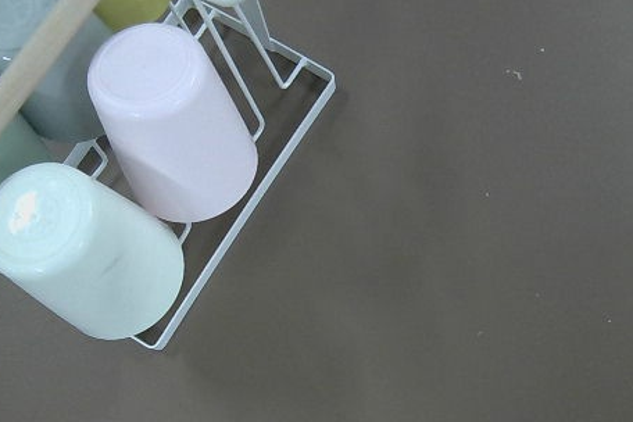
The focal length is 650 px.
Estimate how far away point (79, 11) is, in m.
0.296
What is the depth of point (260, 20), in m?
0.434
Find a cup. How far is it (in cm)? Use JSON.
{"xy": [182, 143], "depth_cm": 31.2}
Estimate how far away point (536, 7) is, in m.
0.464
